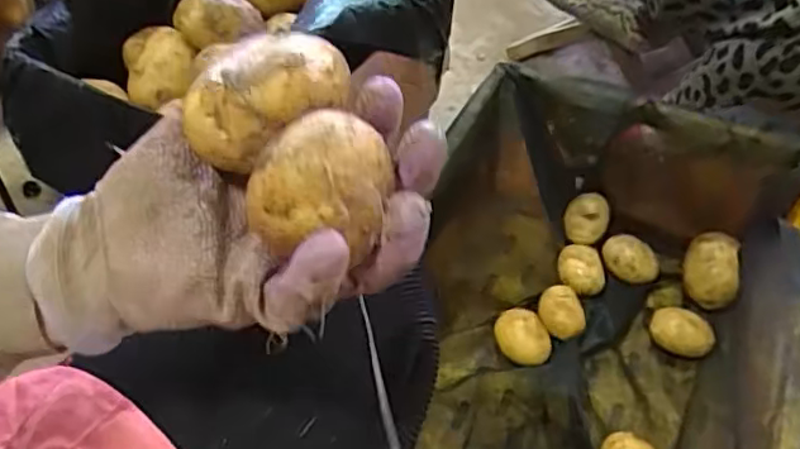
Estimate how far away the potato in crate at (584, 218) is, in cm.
93.2
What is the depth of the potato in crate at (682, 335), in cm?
84.8
